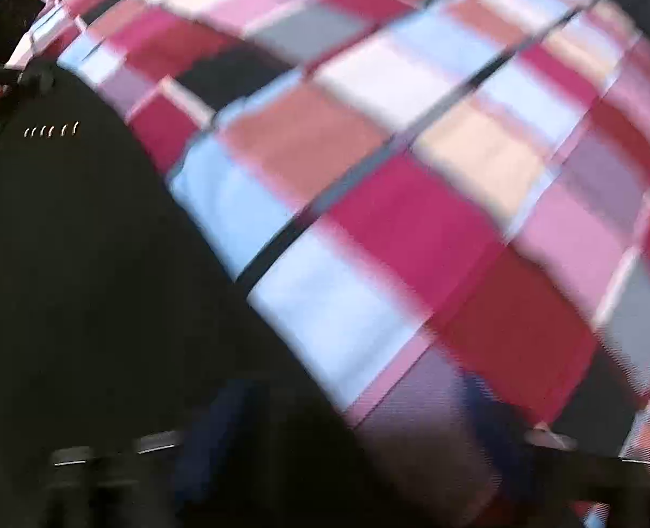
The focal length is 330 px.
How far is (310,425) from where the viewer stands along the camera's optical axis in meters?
0.12

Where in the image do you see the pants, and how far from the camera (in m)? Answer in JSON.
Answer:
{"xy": [87, 264], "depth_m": 0.135}

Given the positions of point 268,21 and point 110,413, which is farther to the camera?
point 268,21

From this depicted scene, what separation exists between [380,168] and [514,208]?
0.07m

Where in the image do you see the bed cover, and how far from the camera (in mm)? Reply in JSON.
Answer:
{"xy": [410, 156], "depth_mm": 149}

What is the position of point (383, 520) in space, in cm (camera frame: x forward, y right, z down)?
(10.3, 2.1, 10.3)

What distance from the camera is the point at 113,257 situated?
0.14 metres

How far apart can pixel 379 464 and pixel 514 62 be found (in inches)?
9.94

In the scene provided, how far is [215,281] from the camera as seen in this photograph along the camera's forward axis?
133 millimetres

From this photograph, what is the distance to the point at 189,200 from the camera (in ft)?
0.48

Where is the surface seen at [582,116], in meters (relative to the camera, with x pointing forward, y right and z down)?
(0.157, 0.169, -0.105)

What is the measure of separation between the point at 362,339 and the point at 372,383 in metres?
0.02

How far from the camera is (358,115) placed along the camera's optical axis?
0.16 metres

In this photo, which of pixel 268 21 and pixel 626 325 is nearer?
pixel 626 325

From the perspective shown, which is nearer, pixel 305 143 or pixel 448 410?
pixel 448 410

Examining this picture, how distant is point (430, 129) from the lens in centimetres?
15.3

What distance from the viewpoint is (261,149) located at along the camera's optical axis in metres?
0.15

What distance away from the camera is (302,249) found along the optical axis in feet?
0.45

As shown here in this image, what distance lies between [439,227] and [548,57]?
18.9 centimetres
